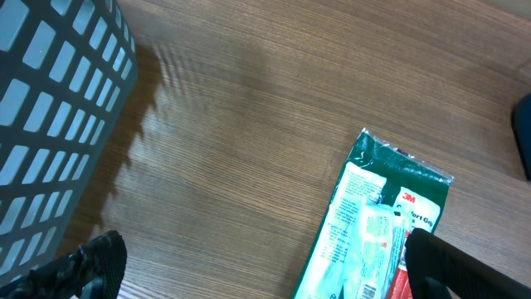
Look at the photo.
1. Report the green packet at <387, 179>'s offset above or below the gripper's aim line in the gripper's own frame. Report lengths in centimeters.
down by 10.2 centimeters
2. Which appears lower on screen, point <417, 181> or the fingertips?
the fingertips
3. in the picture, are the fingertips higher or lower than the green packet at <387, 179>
lower
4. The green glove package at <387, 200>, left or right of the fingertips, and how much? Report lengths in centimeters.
right by 14.4 centimeters
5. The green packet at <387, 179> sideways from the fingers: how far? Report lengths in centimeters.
right by 14.7 centimeters
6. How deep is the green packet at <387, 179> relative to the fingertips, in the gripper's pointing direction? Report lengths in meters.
0.203 meters
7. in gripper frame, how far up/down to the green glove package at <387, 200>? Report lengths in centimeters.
down by 12.1 centimeters
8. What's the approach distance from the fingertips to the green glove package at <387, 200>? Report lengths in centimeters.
18.8 centimeters
